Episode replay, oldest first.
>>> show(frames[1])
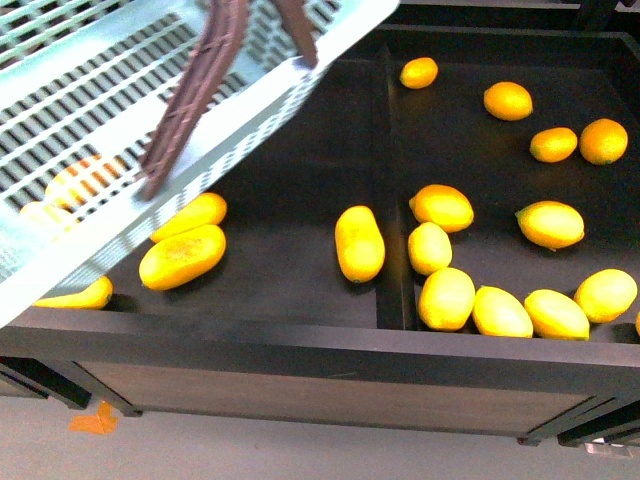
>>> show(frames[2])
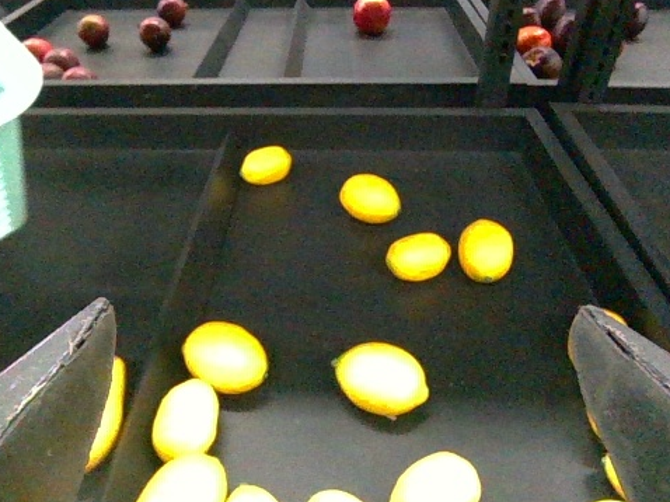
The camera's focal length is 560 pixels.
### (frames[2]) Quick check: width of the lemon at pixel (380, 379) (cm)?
about 8.0 centimeters

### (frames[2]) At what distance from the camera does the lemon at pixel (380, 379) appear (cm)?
about 54.0 centimeters

